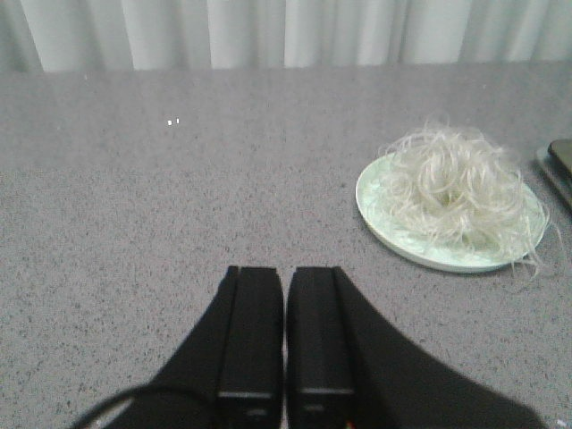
Which sits closer to the camera, pixel <284, 79> or pixel <465, 257>, in this frame? Answer: pixel <465, 257>
Which is closer: pixel <216, 350>, pixel <362, 274>? Answer: pixel <216, 350>
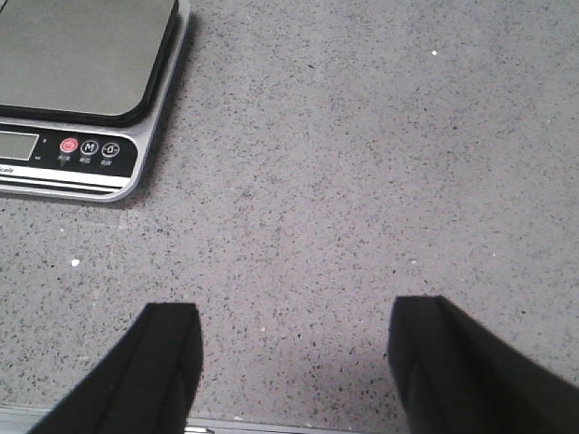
Which sits closer to the camera, pixel <478, 76> or pixel <3, 332>, in this frame? Answer: pixel <3, 332>
Which is closer: pixel <159, 169>, pixel <296, 395>? Answer: pixel <296, 395>
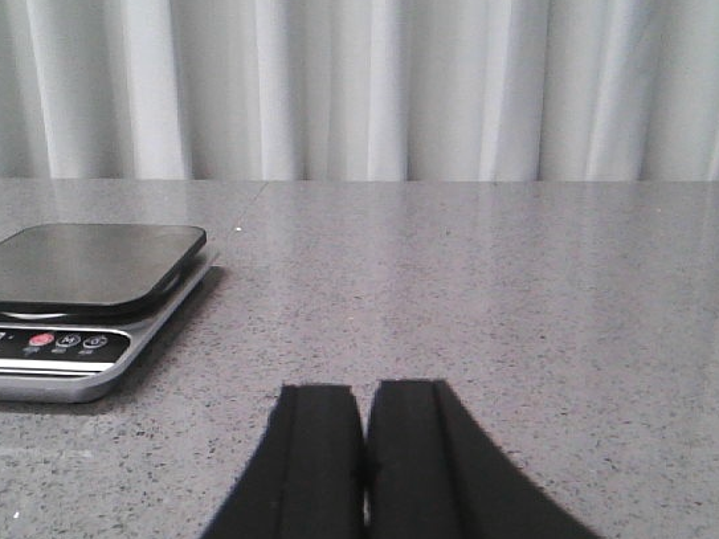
Which sits closer to the camera, pixel <84, 326> or pixel <240, 237>, in this frame? Answer: pixel <84, 326>
Which is closer: pixel <456, 145>, pixel <555, 390>? Answer: pixel <555, 390>
